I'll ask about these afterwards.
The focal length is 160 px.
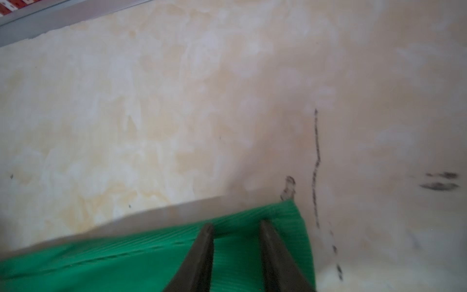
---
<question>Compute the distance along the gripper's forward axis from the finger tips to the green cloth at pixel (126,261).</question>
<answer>Approx. 1.0 cm.</answer>
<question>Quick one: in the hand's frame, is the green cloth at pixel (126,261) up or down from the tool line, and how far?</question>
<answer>Go 3.9 cm down.</answer>
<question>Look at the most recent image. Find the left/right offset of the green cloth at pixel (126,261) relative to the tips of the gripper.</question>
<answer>Roughly 7.9 cm left.</answer>
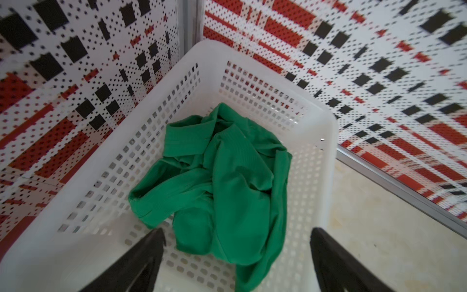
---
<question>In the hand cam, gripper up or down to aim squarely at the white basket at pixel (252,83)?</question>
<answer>It's up.</answer>
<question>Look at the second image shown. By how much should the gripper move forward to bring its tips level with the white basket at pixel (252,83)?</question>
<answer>Around 24.6 cm to go.</answer>
